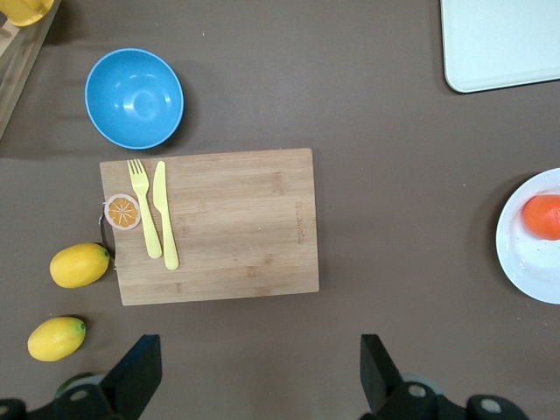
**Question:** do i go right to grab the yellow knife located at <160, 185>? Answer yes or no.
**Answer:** No.

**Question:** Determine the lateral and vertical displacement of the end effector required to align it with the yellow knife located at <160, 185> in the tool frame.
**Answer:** It's 0.179m to the left and 0.073m up in the gripper's frame.

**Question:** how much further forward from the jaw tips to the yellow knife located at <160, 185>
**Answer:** 0.367m ahead.

